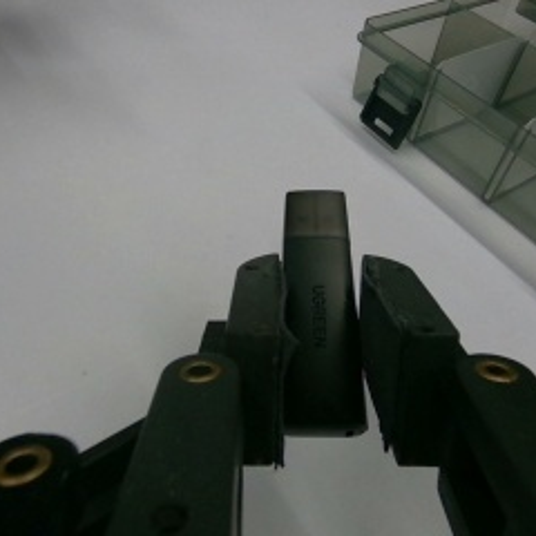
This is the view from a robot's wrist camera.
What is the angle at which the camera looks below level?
51 degrees.
